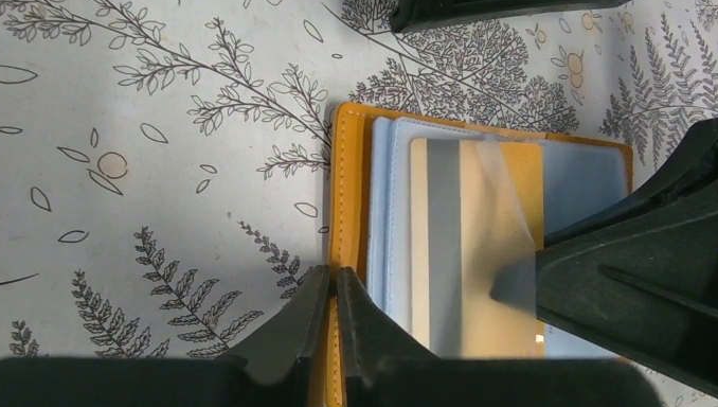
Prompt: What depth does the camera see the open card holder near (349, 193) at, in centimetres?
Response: 15.2 cm

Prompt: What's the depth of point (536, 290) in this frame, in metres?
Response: 0.151 m

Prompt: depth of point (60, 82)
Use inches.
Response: 4.6 in

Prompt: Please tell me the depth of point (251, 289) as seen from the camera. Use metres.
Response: 0.139 m

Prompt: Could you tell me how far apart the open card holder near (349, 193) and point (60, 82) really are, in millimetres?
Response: 88 mm

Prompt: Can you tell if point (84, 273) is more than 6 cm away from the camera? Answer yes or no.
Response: Yes

